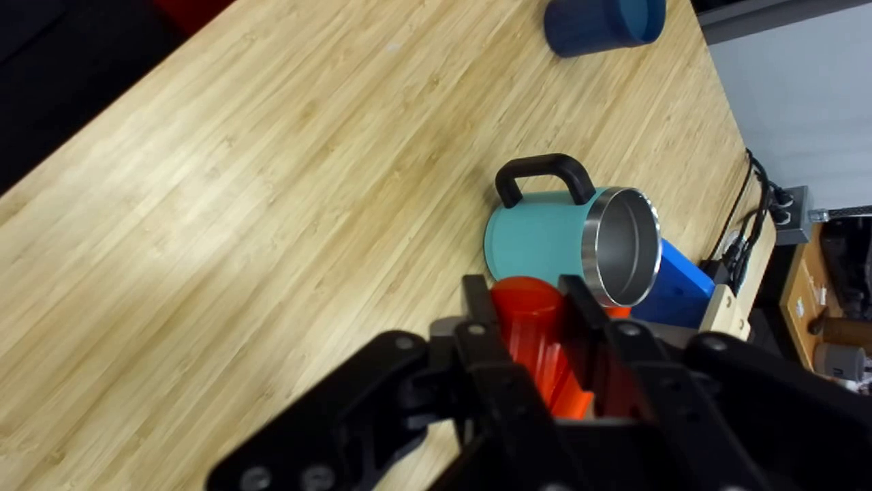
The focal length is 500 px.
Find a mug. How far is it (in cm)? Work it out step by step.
Location: (580, 230)
Edges: (497, 209), (660, 248)
Size in the image = √((660 − 497)² + (248 − 209)²) = 168 px
True size ≈ 13.7 cm
Distance = focal length × true size ÷ size in the image = 500 × 13.7 ÷ 168 = 40.8 cm
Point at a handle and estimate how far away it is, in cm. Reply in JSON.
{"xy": [555, 164], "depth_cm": 36.9}
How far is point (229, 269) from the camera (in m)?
0.312
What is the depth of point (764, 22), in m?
1.007
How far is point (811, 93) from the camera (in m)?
1.034
